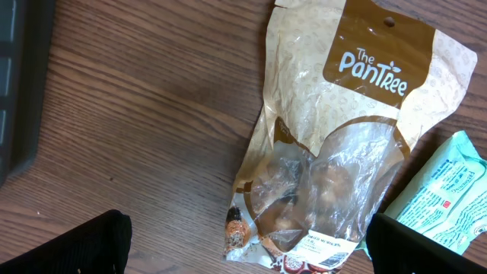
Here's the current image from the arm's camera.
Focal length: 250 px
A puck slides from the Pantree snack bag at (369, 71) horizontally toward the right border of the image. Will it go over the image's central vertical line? no
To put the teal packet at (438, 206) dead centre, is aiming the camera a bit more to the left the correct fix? no
